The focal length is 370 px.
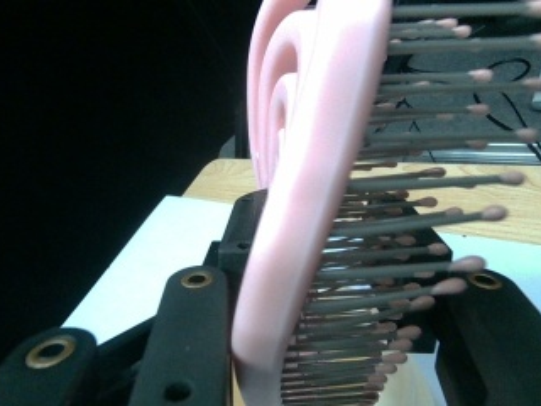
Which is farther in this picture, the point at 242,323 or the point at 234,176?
the point at 234,176

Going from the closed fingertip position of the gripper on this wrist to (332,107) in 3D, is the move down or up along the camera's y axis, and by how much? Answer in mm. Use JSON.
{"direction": "up", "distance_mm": 19}

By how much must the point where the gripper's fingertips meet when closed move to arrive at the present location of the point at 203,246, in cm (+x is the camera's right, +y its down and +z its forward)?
(-8.8, 4.3, 30.8)

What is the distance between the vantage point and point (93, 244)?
3.556 feet

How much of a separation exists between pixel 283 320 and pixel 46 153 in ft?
3.548

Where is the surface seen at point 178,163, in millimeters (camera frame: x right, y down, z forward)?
(-316, -137, 1281)

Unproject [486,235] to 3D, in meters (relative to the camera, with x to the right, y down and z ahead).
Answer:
(0.169, 0.026, 0.282)

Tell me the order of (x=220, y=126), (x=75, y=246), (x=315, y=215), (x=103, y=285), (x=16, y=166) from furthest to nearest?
(x=220, y=126) → (x=75, y=246) → (x=16, y=166) → (x=103, y=285) → (x=315, y=215)

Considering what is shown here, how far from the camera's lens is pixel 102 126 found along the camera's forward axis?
105.6 centimetres

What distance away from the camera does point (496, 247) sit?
26.0 cm

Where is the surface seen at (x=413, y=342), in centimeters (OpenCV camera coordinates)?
(3.1, 3.0, 7.7)

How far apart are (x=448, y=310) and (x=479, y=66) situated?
1.586 m

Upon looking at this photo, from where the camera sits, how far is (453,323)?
0.064m

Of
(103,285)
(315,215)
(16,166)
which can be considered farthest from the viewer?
(16,166)

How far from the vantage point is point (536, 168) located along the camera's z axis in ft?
1.015

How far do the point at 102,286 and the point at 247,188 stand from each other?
0.217 m

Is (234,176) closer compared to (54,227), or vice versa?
(234,176)

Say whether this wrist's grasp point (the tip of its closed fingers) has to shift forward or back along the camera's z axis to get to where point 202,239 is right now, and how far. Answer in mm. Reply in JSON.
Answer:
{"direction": "forward", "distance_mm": 317}

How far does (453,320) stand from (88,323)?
44.6 cm

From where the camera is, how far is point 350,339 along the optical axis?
0.245ft

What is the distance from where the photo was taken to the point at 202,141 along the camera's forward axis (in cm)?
134.9

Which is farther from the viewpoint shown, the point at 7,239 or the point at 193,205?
the point at 7,239

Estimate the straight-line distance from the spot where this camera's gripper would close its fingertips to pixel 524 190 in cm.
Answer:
27.4

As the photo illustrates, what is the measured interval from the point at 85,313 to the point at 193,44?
3.425 feet

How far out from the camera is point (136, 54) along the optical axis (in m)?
1.099

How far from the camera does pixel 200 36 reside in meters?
1.256

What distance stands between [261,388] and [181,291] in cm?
2.3
